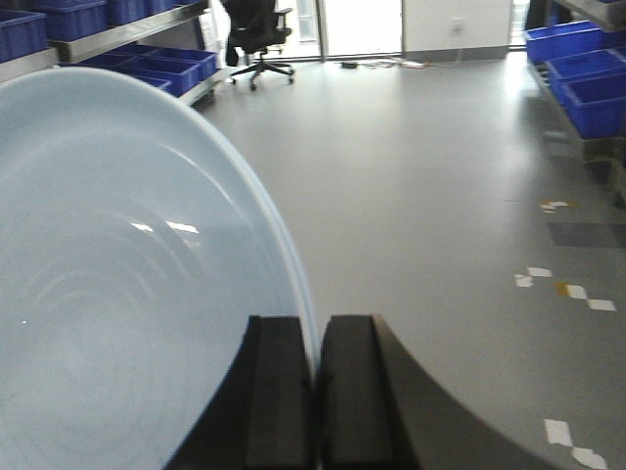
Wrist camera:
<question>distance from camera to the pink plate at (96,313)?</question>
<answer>There isn't a pink plate in this view.</answer>
